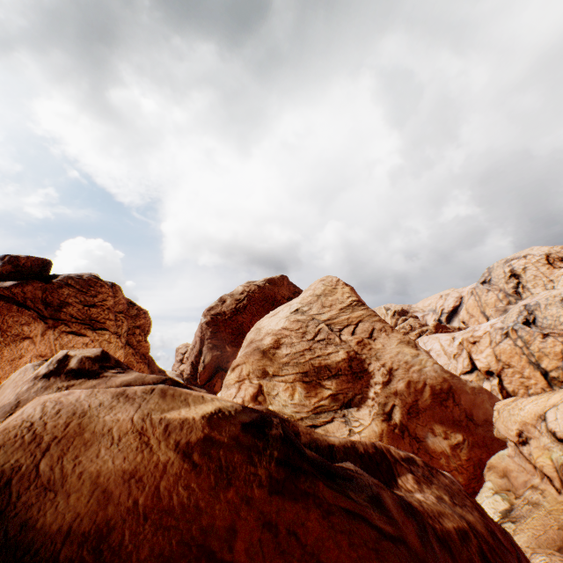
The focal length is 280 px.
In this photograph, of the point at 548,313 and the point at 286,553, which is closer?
the point at 286,553

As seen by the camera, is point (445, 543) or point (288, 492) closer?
point (288, 492)

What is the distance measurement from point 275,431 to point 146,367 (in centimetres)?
3397

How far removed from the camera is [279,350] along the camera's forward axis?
3114cm

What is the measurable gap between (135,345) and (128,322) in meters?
2.78

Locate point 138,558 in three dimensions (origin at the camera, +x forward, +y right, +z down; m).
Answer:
(2.69, -1.36, 2.64)

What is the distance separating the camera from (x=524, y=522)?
14.8 metres

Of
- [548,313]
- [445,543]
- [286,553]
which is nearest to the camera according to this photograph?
[286,553]

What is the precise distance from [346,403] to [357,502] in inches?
983

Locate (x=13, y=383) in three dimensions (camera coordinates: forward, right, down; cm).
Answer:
(788, -749, 287)

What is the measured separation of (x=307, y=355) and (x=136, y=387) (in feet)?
86.7

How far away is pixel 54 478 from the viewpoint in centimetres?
310

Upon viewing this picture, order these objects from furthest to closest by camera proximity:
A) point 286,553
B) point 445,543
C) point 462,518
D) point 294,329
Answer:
point 294,329 → point 462,518 → point 445,543 → point 286,553

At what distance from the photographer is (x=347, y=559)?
3.14m

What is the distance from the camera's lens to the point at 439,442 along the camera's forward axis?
24.0m

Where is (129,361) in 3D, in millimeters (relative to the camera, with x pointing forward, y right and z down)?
(30781, -16593, 8802)

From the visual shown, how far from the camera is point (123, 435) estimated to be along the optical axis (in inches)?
141

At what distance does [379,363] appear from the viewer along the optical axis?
94.3ft

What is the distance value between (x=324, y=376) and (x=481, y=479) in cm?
1458

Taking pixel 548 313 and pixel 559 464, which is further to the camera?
pixel 548 313

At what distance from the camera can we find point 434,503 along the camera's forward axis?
678 centimetres

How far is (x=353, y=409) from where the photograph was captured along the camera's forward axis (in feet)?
87.4

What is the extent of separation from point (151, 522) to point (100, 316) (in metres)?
29.3
